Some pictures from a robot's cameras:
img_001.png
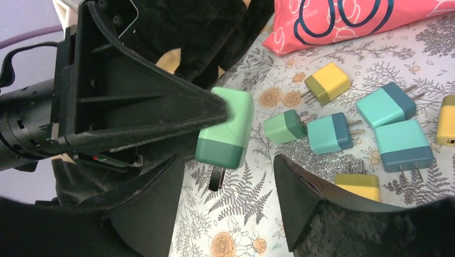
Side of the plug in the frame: right.
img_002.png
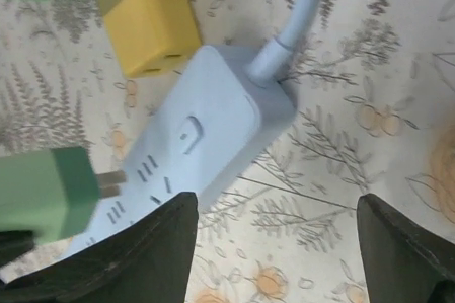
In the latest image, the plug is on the left.
